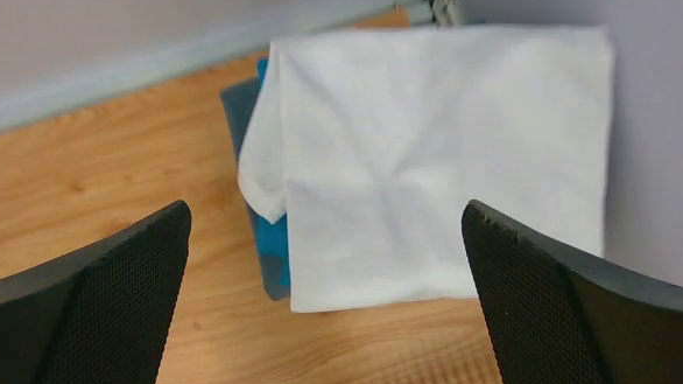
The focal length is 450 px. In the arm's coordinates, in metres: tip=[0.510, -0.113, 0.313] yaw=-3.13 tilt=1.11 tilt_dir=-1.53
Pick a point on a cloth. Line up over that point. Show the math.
Cloth: at (380, 130)
Where the gripper would land: (344, 241)
Offset right in the picture: about 0.028 m
Offset up in the picture: about 0.084 m
Picture right, in the arm's axes = (cos(yaw), sin(yaw)) = (cos(-3.13), sin(-3.13)) = (-1.000, -0.012)
Picture up, in the arm's axes = (-sin(yaw), cos(yaw)) = (0.012, -1.000)
Move = offset right * picture right + offset up * picture up = 0.028 * (-1.000, -0.012) + 0.084 * (0.012, -1.000) = (-0.027, -0.084) m
Target = tip + move = (0.510, -0.113) + (-0.027, -0.084) = (0.483, -0.197) m
Length of the move = sqrt((-0.027)^2 + (-0.084)^2) = 0.088 m
Already lined up (within 0.02 m)? 0.088 >= 0.02, so no
